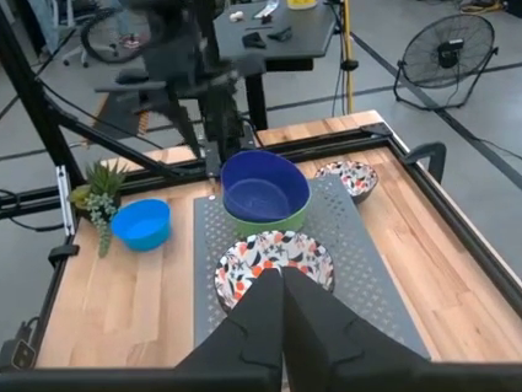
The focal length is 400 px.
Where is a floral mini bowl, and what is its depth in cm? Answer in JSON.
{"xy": [269, 250], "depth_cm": 43.4}
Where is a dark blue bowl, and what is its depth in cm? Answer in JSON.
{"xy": [264, 182], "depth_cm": 57.1}
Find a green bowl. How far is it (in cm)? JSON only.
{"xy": [248, 227], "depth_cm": 48.5}
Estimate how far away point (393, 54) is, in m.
3.521
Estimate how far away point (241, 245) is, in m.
0.437
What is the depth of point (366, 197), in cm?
78.2
